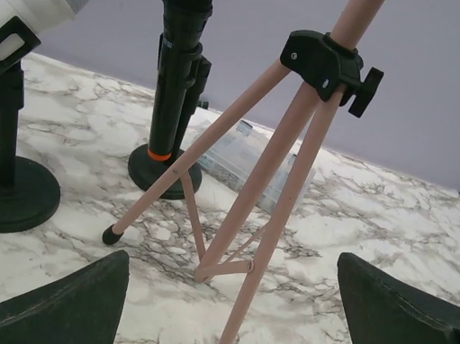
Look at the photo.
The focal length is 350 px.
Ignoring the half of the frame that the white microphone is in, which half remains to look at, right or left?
right
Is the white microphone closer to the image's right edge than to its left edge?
no
